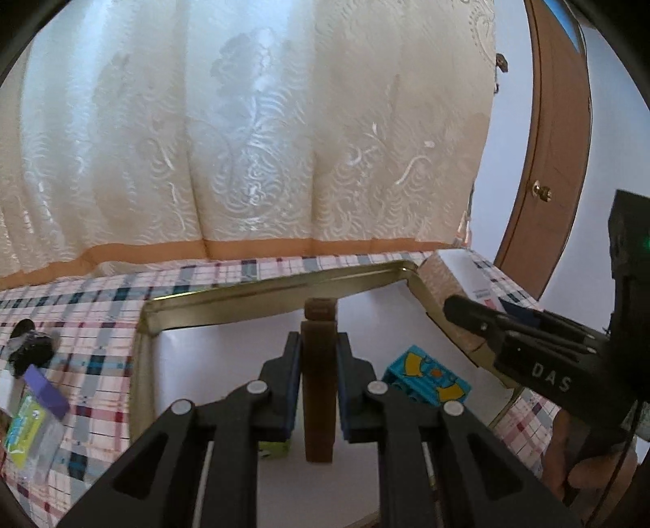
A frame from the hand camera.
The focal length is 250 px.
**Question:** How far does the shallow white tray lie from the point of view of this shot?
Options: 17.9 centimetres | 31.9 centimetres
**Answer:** 17.9 centimetres

